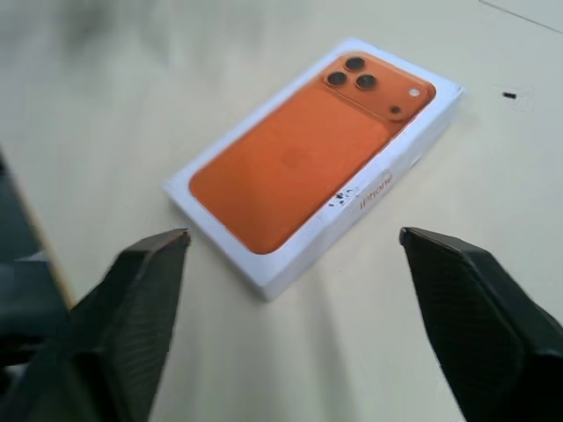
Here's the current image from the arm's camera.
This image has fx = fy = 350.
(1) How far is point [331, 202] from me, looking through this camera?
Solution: 184mm
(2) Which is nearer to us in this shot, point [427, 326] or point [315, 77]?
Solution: point [427, 326]
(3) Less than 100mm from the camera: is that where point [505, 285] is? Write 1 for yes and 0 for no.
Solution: 1
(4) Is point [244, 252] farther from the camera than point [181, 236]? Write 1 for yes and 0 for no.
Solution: 1
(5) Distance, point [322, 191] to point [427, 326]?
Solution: 110mm
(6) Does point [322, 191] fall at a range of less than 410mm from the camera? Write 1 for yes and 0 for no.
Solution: 1
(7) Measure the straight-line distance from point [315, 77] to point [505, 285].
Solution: 199mm
